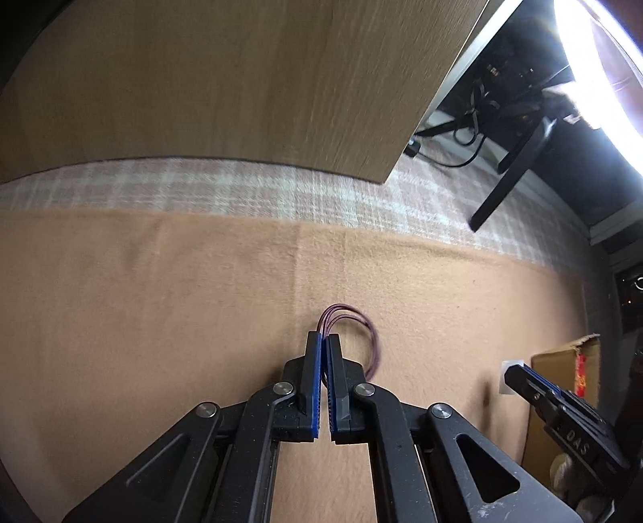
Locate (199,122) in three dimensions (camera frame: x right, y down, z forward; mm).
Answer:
(-86, -106, 134)

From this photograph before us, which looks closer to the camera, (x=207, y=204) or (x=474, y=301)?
(x=207, y=204)

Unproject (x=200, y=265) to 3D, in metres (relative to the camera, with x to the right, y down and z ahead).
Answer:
(-0.075, -0.006, 0.140)

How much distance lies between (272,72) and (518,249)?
0.334 m

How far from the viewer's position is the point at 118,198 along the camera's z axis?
0.136 m

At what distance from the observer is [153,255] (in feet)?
0.435

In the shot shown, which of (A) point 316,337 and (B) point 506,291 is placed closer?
(A) point 316,337

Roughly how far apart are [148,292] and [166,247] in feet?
0.103

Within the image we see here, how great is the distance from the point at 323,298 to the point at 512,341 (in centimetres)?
20.8

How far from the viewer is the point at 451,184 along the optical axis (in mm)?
239

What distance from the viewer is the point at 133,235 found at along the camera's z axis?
0.132 m

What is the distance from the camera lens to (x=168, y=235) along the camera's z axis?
0.140 meters

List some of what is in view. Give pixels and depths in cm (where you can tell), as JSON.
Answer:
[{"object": "tan blanket", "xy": [161, 302], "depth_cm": 12.6}, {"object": "looped purple hair tie", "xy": [364, 328]}]

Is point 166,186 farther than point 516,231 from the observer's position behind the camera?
No

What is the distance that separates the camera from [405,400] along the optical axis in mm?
147

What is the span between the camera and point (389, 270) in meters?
0.175

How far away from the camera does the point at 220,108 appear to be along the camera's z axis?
0.127 m

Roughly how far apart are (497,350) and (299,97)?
26.5 cm
